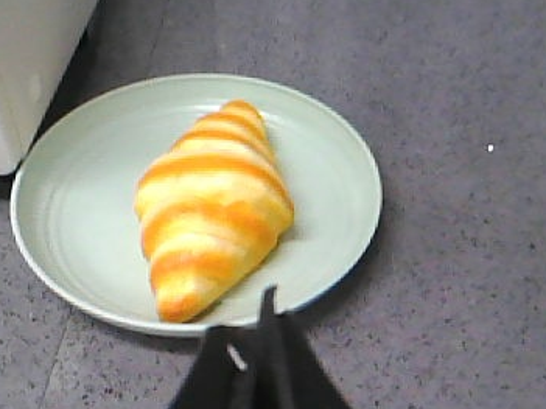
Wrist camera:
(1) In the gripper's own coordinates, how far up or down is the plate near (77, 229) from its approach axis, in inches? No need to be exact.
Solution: 4 inches down.
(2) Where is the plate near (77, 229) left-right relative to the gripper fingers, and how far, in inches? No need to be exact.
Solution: 4 inches to the left.
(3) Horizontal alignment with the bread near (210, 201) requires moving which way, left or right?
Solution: Left.
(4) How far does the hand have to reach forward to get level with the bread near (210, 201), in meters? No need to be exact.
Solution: 0.25 meters.
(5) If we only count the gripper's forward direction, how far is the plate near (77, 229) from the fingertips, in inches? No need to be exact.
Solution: 11 inches.
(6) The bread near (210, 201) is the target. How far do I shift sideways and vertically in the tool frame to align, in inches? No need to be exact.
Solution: 1 inch to the left; 3 inches down.
